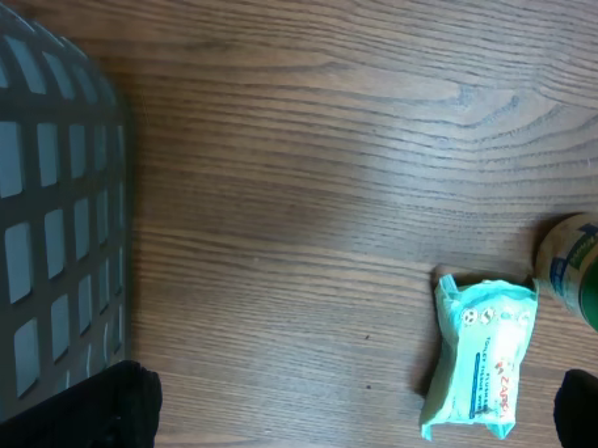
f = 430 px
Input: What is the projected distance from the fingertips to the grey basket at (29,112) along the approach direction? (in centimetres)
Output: Approx. 7.8cm
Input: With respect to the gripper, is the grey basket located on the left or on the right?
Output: Left
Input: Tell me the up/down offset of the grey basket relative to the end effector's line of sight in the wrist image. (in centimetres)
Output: 4.7cm up
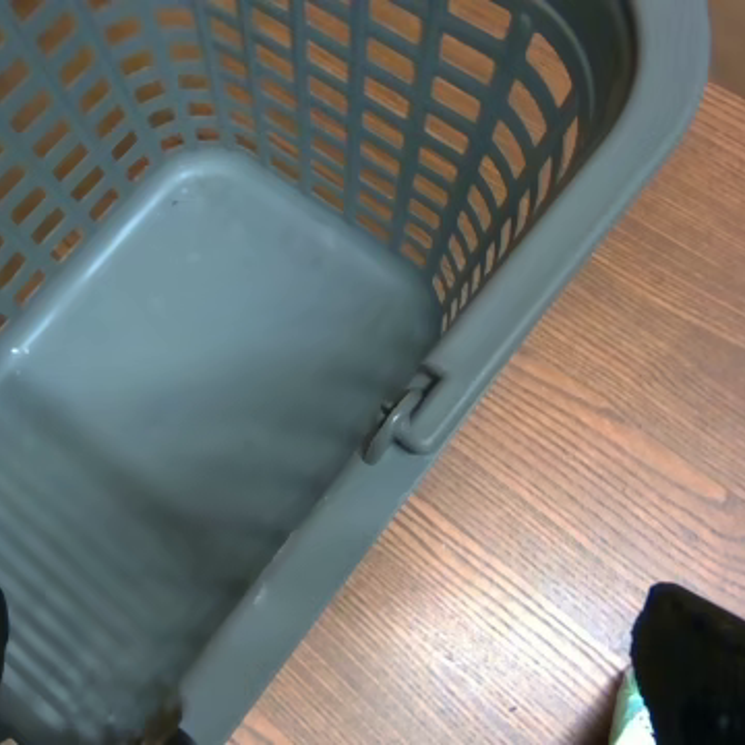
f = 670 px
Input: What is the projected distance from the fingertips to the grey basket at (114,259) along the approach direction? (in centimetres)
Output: Approx. 36.8cm
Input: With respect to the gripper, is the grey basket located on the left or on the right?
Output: Left
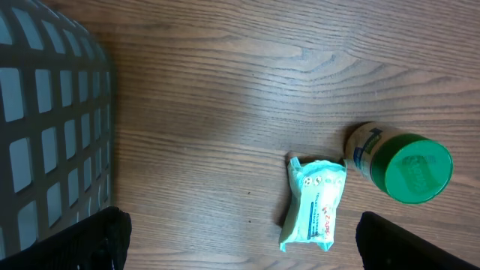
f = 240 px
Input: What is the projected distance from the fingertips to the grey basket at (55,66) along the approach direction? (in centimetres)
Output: Approx. 7.7cm
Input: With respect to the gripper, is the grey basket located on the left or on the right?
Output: Left
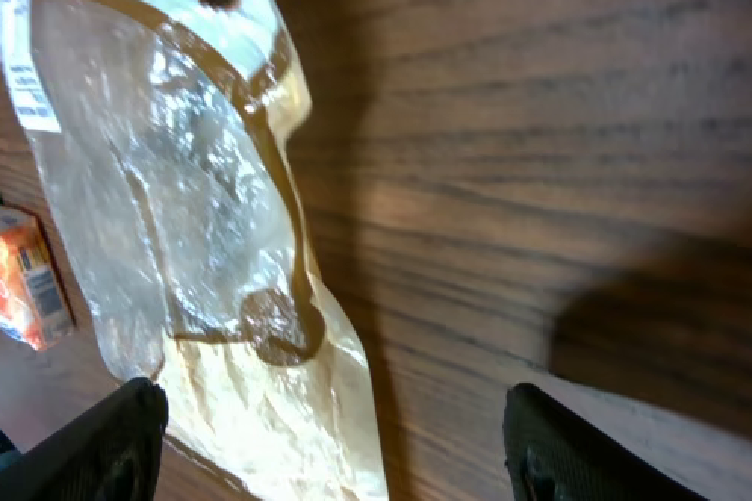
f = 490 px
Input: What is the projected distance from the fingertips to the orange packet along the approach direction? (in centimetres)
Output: Approx. 15.3cm
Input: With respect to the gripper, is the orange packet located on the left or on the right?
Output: Left
